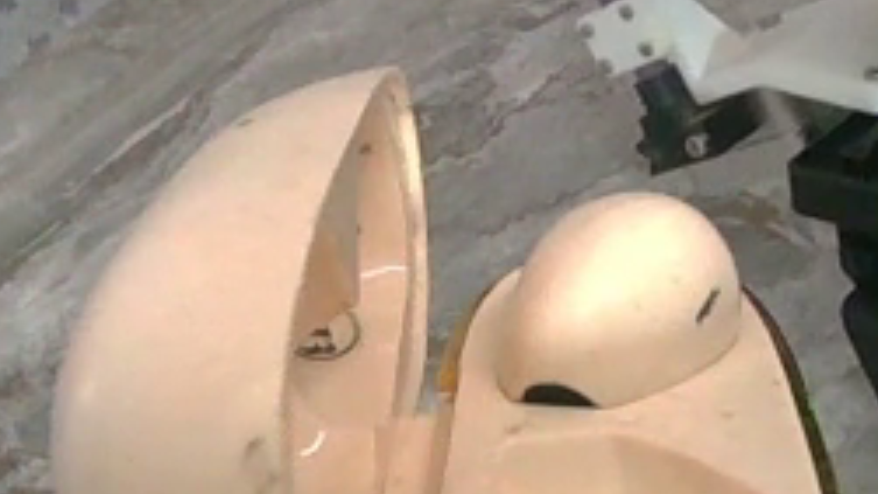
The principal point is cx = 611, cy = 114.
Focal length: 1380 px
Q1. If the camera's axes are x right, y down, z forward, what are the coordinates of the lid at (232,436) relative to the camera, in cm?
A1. -1.6, 1.4, 5.8

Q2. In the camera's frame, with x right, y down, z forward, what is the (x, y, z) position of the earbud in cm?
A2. 0.1, 1.1, 8.4

